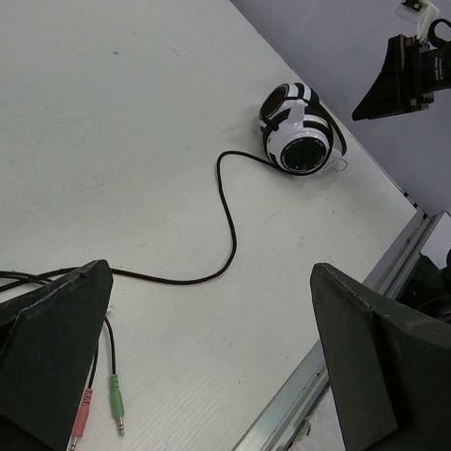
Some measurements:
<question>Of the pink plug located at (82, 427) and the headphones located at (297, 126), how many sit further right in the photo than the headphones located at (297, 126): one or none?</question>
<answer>none</answer>
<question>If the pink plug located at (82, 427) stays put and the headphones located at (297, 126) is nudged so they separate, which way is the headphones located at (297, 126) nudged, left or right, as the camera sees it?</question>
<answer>right</answer>
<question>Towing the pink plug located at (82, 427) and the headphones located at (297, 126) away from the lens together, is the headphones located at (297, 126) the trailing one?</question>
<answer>no</answer>
